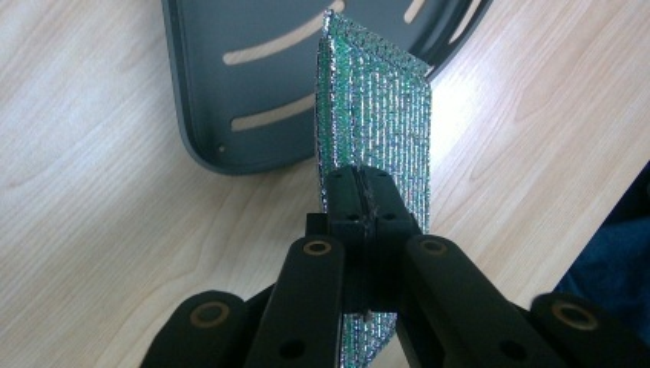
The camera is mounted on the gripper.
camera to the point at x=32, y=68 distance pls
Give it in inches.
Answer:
7.3 inches
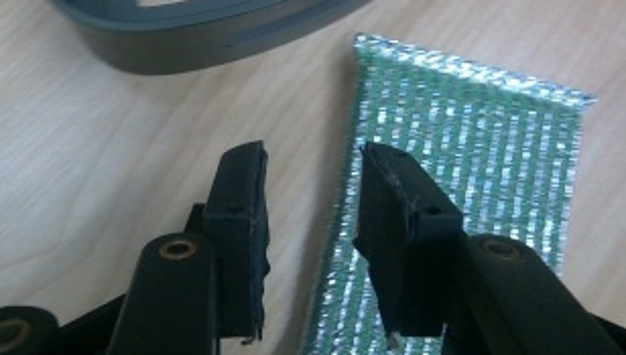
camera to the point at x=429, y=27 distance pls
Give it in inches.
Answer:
7.1 inches
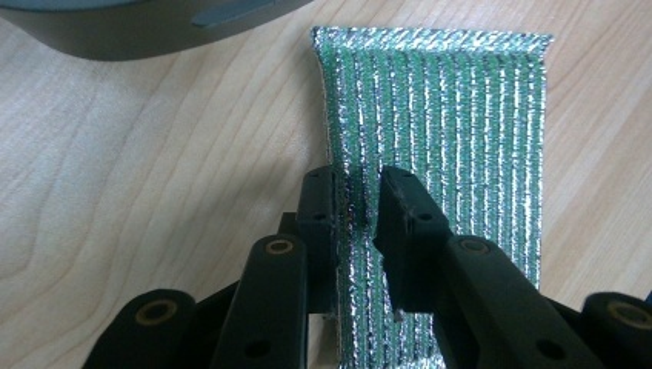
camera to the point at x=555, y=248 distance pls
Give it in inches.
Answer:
6.1 inches
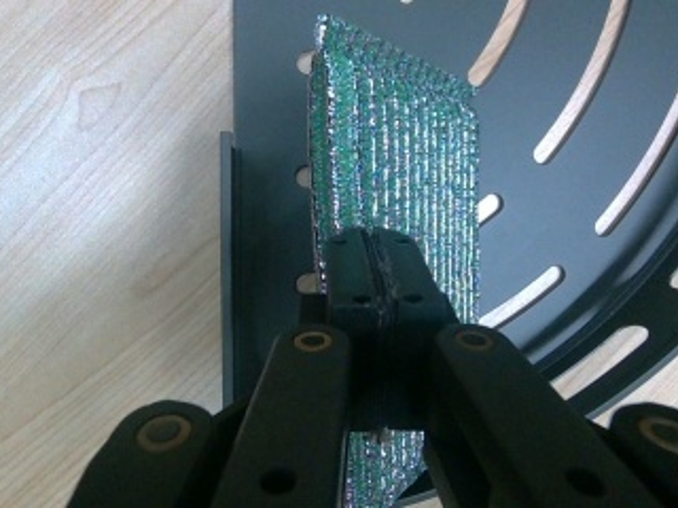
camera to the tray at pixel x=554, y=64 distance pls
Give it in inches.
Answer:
7.2 inches
